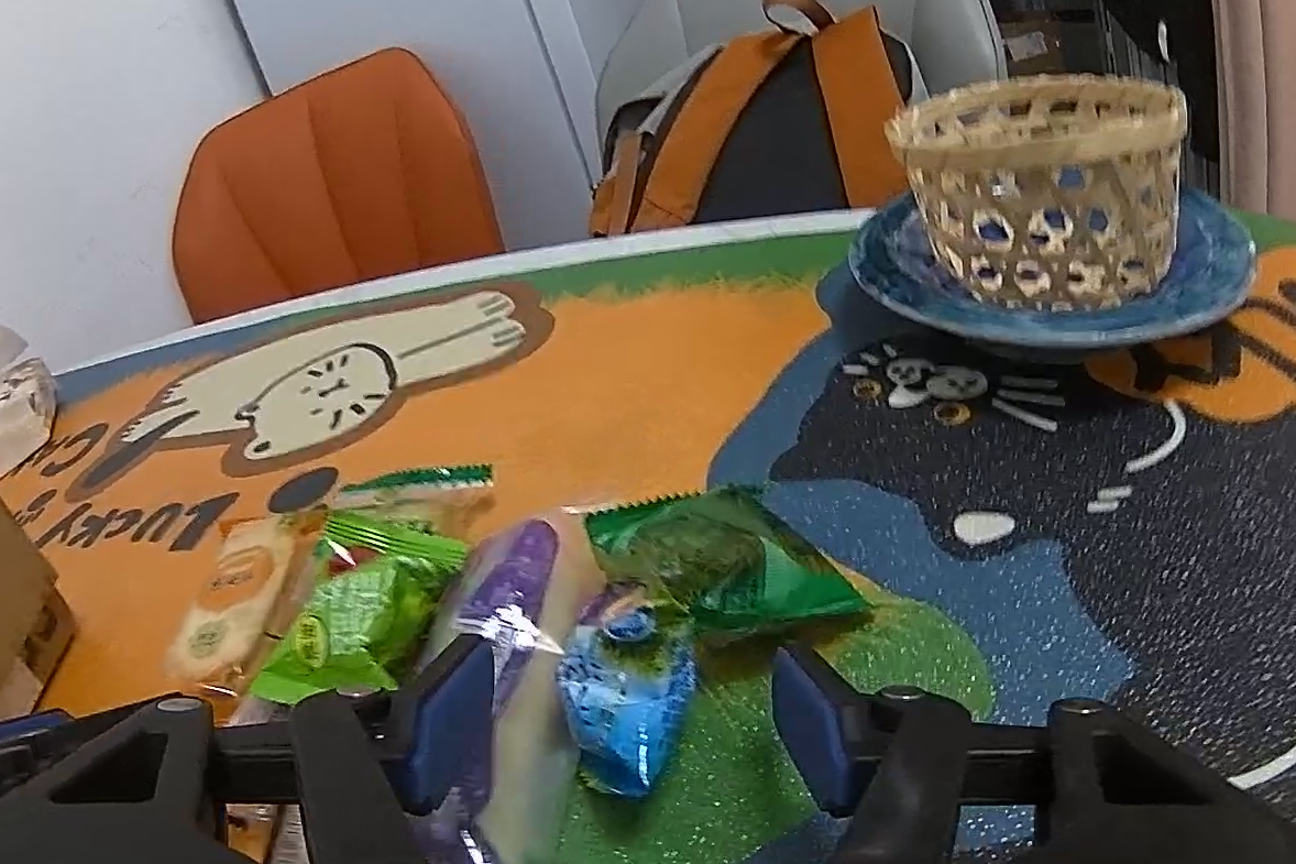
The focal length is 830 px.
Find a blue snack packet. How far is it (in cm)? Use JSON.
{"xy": [626, 676], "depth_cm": 17.1}
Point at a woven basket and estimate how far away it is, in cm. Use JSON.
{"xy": [1047, 185], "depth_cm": 22.3}
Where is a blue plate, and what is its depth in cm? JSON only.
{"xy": [1212, 269], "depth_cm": 23.3}
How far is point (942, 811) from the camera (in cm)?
6.9
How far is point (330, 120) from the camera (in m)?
1.059
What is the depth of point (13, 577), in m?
0.268
